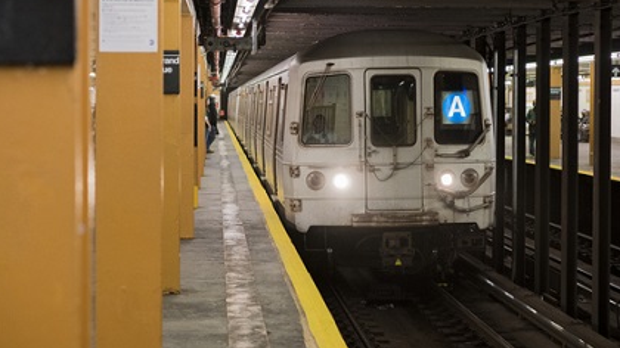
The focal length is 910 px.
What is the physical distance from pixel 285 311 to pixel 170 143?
1938 mm

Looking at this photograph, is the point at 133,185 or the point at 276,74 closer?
the point at 133,185

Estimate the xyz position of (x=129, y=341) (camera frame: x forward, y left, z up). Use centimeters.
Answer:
(472, 93, -86)

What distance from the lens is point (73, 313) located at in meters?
2.52

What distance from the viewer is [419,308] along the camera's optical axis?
10.5 metres

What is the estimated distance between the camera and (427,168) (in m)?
9.86

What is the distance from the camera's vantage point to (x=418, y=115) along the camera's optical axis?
998cm

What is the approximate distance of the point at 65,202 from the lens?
2485 millimetres

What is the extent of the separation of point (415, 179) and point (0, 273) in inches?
301

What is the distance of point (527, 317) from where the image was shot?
9.97 metres

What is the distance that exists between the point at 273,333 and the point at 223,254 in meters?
3.18

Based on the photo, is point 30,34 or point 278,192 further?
point 278,192

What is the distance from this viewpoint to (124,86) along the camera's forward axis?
456 centimetres

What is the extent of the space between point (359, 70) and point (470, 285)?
3.59m

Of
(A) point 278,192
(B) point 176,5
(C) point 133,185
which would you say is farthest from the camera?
(A) point 278,192

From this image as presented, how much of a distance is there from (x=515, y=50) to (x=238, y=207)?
475cm

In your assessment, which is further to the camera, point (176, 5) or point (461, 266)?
point (461, 266)

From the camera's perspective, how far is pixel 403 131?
9996mm

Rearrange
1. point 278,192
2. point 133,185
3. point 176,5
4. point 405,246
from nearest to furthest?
point 133,185, point 176,5, point 405,246, point 278,192

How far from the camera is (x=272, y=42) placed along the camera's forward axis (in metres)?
16.3

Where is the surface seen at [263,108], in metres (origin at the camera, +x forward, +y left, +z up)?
(15.24, 0.78, 1.10)

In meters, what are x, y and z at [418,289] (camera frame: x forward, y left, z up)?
(11.26, -1.33, -1.42)

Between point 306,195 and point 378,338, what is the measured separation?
167 centimetres
